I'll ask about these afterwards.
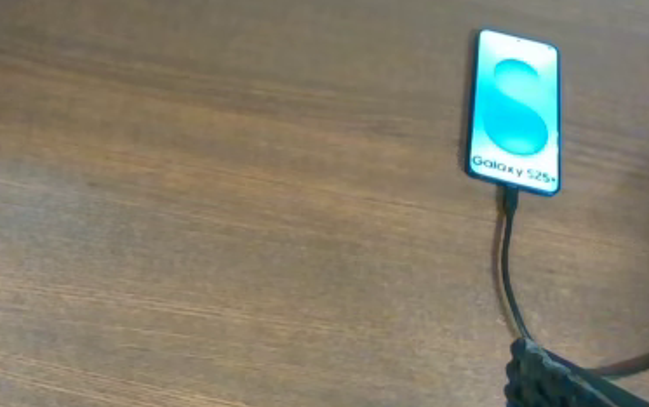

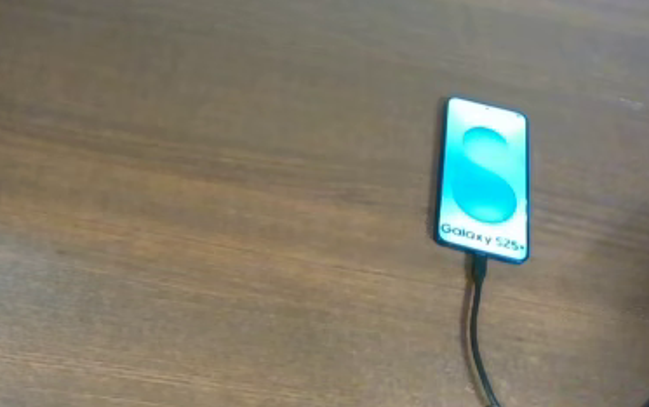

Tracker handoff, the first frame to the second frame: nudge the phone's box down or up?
down

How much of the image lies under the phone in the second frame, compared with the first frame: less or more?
less

